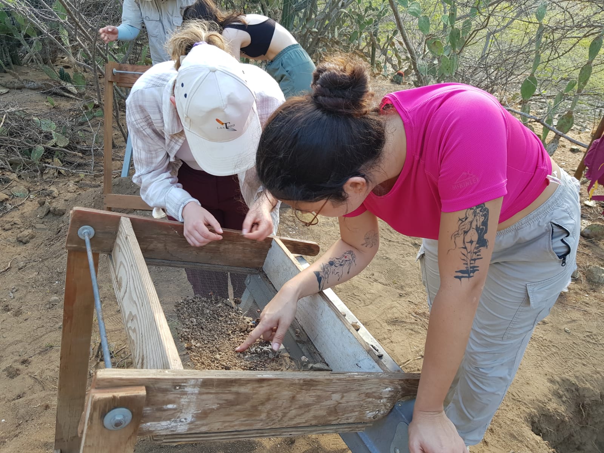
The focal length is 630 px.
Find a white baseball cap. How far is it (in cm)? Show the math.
Pixel: (217, 110)
Endpoints: (199, 43), (233, 173)
Span in pixels = √((233 - 199)² + (173 - 43)²) = 134 px
Actual span ≈ 29.7 cm
Distance from the camera = focal length × actual span / span in pixels = 630 × 29.7 / 134 = 139.6 cm
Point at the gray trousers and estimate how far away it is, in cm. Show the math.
Pixel: (510, 303)
Endpoints: (459, 433), (565, 173)
Span in pixels = √((565 - 459)² + (433 - 173)²) = 281 px
Actual span ≈ 61.6 cm
Distance from the camera = focal length × actual span / span in pixels = 630 × 61.6 / 281 = 138.1 cm
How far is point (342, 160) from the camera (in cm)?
111.0
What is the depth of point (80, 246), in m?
1.439
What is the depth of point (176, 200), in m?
1.560
